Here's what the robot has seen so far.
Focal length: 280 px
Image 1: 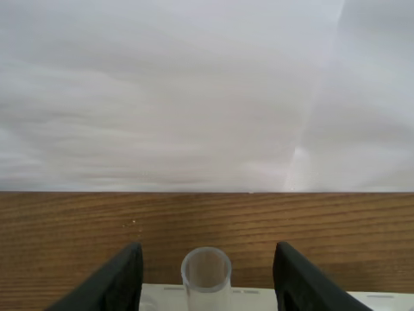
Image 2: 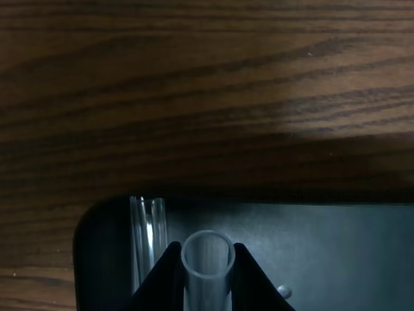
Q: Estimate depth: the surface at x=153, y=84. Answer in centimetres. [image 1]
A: 22.4
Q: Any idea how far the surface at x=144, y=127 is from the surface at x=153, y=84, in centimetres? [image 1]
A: 4.3
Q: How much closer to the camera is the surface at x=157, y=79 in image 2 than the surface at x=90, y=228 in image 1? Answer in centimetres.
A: 12.2
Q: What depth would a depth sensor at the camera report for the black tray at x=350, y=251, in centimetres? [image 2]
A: 14.9
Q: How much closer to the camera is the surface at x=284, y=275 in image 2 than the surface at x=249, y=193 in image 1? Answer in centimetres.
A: 14.5
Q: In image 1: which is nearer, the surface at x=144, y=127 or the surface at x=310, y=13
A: surface at x=310, y=13
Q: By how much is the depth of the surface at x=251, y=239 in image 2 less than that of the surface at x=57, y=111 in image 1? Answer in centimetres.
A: 9.0
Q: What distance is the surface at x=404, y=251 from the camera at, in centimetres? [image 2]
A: 14.8
